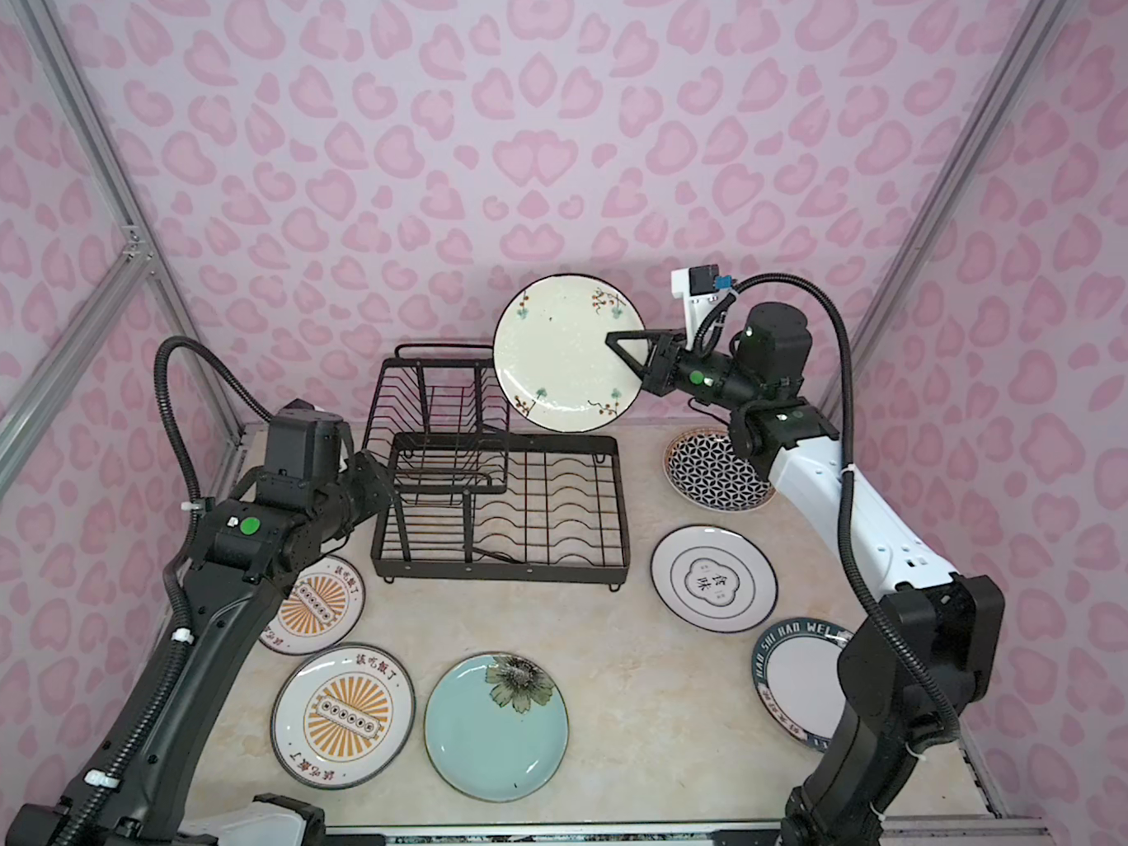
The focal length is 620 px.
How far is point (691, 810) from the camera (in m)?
0.801
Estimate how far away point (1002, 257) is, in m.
0.834
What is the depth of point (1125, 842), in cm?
68.6
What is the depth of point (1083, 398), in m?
0.727
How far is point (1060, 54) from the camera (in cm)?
73.9
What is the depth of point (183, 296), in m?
1.036
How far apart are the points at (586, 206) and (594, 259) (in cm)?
8.5
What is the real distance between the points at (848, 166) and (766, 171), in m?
0.119
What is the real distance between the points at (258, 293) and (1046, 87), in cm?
112.9
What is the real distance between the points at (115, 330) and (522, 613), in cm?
76.1
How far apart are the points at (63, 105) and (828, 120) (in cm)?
101.1
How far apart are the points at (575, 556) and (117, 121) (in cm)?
91.1
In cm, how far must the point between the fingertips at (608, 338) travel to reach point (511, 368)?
13.0
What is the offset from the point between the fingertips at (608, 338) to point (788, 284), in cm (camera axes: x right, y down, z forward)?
18.6, -4.1, -8.2
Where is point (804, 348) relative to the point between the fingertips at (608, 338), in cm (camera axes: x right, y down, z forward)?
16.4, 4.6, -16.2
